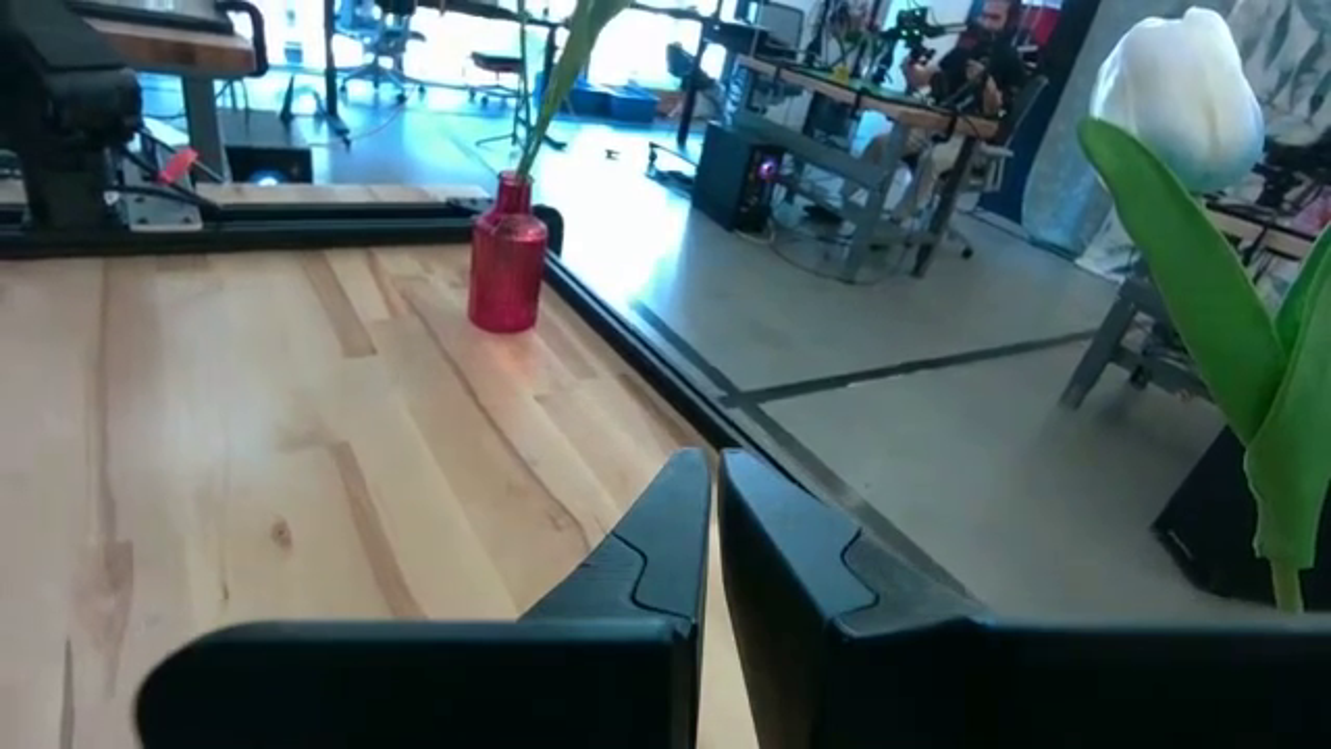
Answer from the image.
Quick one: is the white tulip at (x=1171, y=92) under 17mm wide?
no
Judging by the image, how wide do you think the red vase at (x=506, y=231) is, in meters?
About 0.056m.
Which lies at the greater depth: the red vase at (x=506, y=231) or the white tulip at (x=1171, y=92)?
Probably the red vase.
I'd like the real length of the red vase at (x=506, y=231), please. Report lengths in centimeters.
It's 12.9cm long.
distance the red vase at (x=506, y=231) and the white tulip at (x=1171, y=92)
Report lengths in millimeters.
Looks like 455mm.
